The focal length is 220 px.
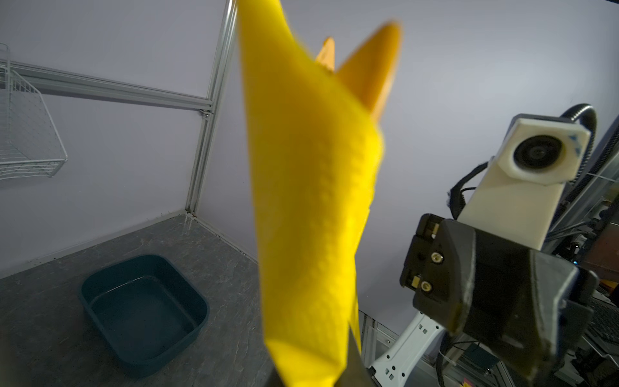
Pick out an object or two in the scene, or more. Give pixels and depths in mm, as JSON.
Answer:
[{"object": "dark teal bin", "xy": [143, 311], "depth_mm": 488}]

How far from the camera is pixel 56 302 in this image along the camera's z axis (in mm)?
446

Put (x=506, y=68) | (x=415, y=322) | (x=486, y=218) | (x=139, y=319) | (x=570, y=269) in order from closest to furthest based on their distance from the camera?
(x=415, y=322), (x=570, y=269), (x=486, y=218), (x=139, y=319), (x=506, y=68)

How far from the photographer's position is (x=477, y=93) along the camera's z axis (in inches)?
20.84

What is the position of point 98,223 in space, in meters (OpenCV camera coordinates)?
(-0.593, 0.085, 0.600)

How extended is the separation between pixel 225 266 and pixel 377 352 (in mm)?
521

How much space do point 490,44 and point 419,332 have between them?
0.678 meters

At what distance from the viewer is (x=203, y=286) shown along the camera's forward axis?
605mm

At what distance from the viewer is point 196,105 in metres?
0.706

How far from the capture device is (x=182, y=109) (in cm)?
68.4

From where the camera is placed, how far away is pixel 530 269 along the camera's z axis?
0.125 m

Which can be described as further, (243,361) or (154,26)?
(154,26)

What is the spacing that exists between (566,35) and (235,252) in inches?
39.61

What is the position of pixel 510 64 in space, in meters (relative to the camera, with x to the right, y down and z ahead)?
(0.454, -0.270, 0.499)

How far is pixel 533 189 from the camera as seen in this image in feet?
0.469

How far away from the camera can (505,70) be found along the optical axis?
1.651 feet

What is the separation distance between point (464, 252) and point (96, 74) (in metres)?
0.699

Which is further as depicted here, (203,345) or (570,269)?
(570,269)
